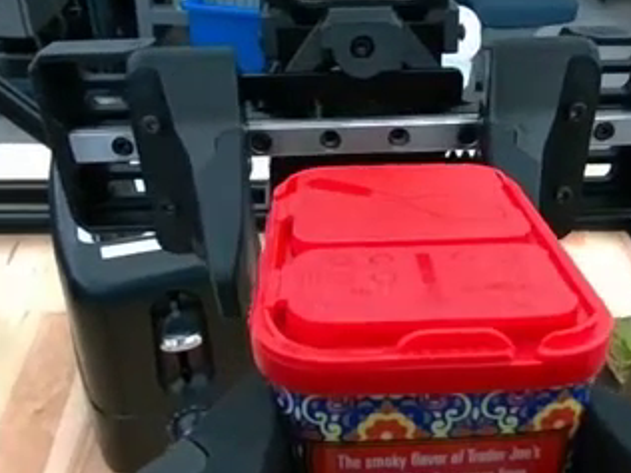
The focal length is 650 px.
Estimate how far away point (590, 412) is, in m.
0.086
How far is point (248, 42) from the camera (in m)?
1.875
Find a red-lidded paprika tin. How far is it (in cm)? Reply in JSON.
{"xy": [430, 316], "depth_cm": 7.7}
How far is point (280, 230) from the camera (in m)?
0.091
